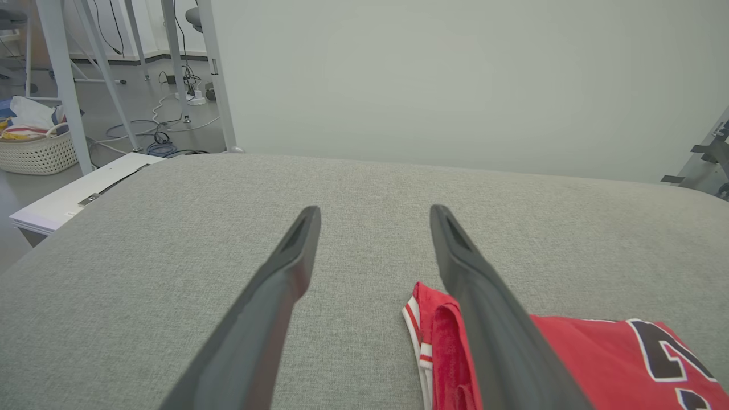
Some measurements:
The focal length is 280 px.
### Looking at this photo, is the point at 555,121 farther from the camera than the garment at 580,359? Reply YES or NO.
YES

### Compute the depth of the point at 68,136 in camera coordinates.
about 98.7 cm

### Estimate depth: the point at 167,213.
about 32.2 cm

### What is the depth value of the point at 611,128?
about 64.1 cm

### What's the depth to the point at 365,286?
about 25.0 cm

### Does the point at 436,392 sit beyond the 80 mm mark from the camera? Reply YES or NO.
YES

